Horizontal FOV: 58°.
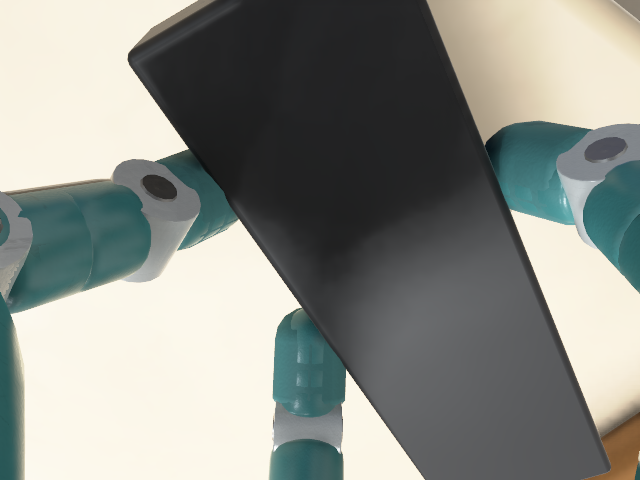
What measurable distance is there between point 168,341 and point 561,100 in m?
0.219

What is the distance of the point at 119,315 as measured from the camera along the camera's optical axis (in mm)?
294

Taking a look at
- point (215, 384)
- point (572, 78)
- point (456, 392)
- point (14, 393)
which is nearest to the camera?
point (14, 393)

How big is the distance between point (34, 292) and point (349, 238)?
0.199ft

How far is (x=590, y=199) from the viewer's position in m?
0.093

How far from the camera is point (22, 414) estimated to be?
0.211 ft

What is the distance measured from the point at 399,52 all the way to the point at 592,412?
0.954ft

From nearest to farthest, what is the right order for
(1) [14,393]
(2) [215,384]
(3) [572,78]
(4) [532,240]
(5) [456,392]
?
(1) [14,393] → (5) [456,392] → (3) [572,78] → (4) [532,240] → (2) [215,384]

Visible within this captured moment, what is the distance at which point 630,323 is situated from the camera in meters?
0.282

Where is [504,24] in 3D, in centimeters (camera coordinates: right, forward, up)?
(6.6, 20.6, 7.7)

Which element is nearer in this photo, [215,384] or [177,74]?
[177,74]

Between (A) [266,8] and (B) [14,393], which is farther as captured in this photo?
(A) [266,8]

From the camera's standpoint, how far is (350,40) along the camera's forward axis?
0.097 metres

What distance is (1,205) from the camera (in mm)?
78

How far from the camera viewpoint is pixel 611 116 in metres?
0.223

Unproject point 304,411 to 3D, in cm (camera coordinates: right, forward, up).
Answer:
(-0.4, 13.6, -4.1)

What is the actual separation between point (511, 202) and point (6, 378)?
3.62 inches

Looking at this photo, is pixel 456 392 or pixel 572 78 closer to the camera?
pixel 456 392

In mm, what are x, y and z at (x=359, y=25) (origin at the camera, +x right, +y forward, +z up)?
(7, 95, 36)

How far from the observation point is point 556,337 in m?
0.135

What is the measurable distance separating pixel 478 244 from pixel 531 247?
0.152 meters

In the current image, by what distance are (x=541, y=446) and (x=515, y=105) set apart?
5.00 inches

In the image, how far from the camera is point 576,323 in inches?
11.16
